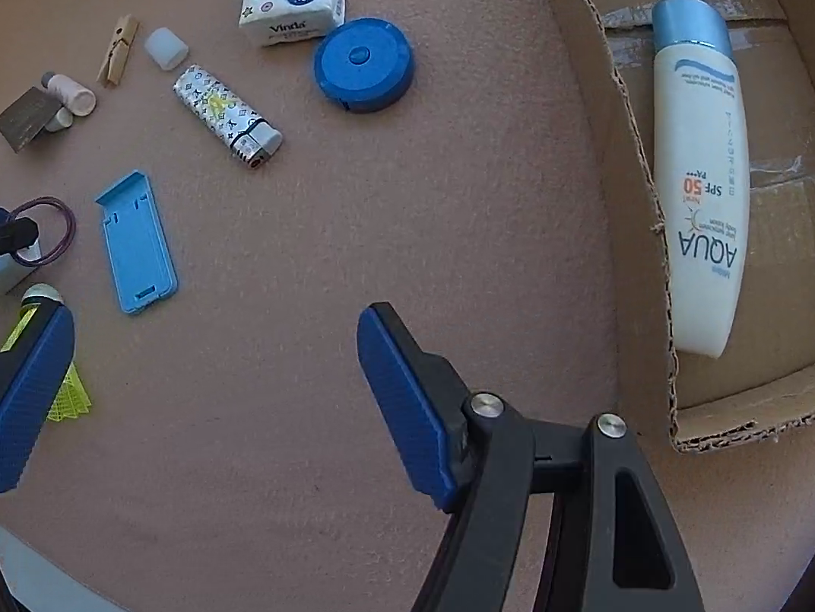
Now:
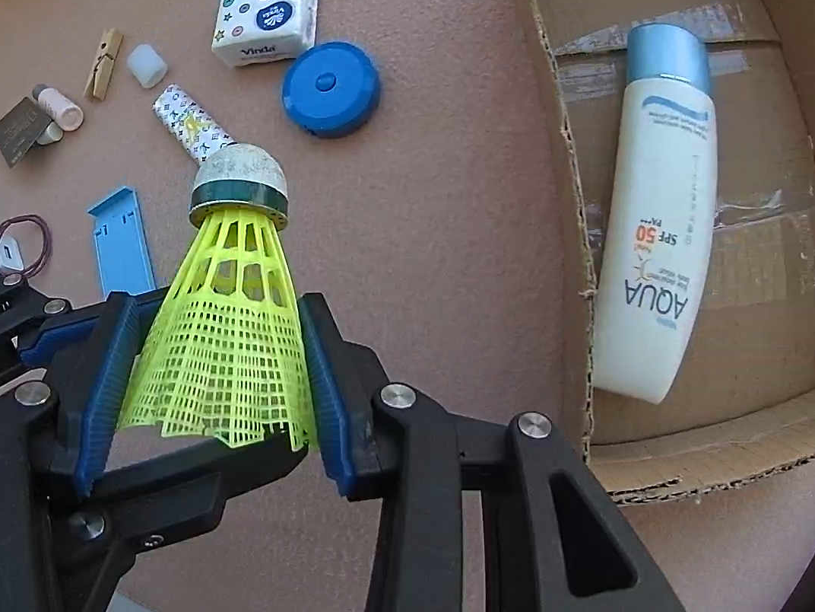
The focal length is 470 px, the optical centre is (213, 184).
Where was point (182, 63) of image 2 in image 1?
[204, 45]
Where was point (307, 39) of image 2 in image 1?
[337, 16]
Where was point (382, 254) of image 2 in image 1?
[424, 226]
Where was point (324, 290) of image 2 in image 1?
[363, 266]
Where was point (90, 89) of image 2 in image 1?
[105, 74]
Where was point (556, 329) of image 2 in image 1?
[606, 295]
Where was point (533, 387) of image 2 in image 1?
[589, 358]
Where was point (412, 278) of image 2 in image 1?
[457, 249]
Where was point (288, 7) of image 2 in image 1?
out of view
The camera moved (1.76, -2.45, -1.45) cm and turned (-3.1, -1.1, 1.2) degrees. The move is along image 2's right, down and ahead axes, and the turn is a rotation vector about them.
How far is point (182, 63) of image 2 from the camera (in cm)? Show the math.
In image 1: (204, 45)
Lens distortion: small
Corrected for the turn = (204, 45) rotated by (3.1, 1.1, -1.2) degrees = (210, 17)
Disparity in y = 17 - 63 = -46 px
Pixels from centre = 17 - 184 = -167 px
Depth = (focal length · move down - pixels from centre · move ahead) / disparity = (470 · (-2.45) - (-167) · (-1.45)) / (-46) = (-1151.5 - 242.15) / (-46) = -1393.65 / (-46) = 30.3 cm
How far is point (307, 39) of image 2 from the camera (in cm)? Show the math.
In image 1: (337, 16)
Lens distortion: too large to triangulate
Estimated depth ≈ 23.5 cm
